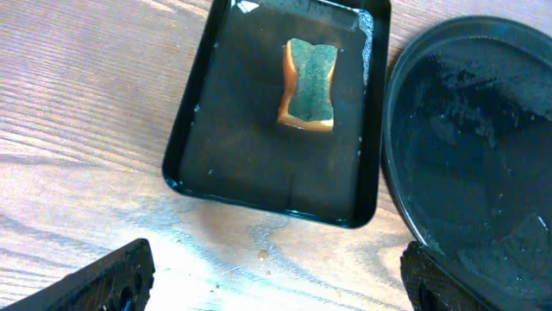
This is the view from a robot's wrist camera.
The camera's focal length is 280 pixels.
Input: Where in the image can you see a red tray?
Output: I'd need a view that shows the red tray, and this one doesn't.
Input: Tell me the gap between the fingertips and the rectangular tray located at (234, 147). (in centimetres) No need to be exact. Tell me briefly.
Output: roughly 19 cm
